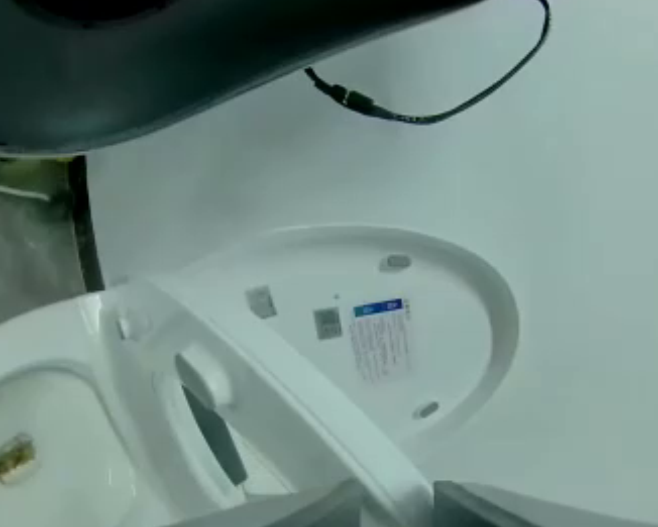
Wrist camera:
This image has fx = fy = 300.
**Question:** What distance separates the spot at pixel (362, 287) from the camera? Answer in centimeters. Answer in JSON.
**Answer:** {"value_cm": 47.6}

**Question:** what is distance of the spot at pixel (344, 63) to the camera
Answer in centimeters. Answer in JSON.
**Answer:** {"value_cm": 53.5}

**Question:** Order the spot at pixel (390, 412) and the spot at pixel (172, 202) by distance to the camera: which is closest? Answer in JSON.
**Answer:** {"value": "spot at pixel (390, 412)"}

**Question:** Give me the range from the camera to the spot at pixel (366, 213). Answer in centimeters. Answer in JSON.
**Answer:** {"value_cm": 52.7}

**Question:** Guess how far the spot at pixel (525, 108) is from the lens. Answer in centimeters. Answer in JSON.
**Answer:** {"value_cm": 45.3}

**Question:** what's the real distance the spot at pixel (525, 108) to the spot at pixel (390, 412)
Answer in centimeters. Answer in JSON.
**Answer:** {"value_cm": 59.4}

